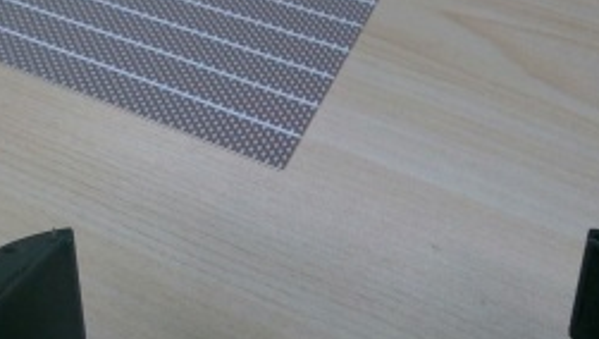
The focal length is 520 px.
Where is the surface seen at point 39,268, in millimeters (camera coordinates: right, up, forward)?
(-37, -14, 71)

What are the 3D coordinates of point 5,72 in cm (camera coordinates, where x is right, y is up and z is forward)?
(-9.4, 3.1, 16.4)

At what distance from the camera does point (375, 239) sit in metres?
0.135

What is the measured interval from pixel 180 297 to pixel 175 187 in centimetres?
3.2

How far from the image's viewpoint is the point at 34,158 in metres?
0.146

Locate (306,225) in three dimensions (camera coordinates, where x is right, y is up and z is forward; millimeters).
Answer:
(2, -15, 137)

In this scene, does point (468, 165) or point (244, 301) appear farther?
point (468, 165)

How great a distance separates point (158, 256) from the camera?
0.131 m

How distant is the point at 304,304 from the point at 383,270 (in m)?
0.022

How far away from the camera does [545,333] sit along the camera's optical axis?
0.403 feet

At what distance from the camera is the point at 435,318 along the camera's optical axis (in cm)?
12.4

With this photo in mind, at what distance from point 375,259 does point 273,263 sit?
0.086ft

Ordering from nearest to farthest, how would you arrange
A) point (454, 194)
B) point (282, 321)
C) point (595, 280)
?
point (595, 280) < point (282, 321) < point (454, 194)

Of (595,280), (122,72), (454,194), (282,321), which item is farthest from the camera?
(122,72)

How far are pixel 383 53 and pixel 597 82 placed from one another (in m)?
0.068

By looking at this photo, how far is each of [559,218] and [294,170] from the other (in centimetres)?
7.2

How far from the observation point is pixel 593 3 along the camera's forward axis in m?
0.189

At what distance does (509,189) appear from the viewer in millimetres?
145

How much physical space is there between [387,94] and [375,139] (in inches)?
0.71

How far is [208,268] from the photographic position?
129mm

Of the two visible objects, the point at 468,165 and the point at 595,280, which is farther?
the point at 468,165

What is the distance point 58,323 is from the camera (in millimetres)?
75

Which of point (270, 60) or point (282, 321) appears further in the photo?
point (270, 60)
